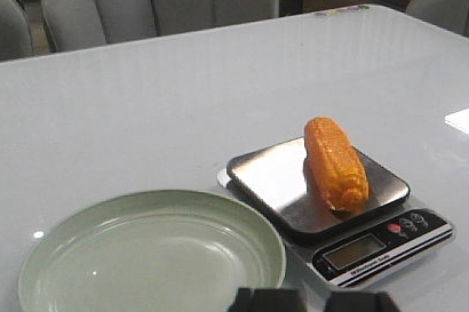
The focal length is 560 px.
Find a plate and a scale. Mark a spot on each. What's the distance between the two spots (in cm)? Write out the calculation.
Plate: pixel (132, 282), depth ≈ 45.5 cm
Scale: pixel (350, 248), depth ≈ 48.1 cm
Difference across the image ≈ 18.0 cm
Depth difference = 48.1 - 45.5 = 2.6 cm
Distance = √(difference across the image² + depth difference²) = √(18.0² + 2.6²) = 18.2 cm
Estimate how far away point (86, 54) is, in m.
0.87
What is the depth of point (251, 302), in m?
0.10
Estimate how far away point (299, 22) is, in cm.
106.4
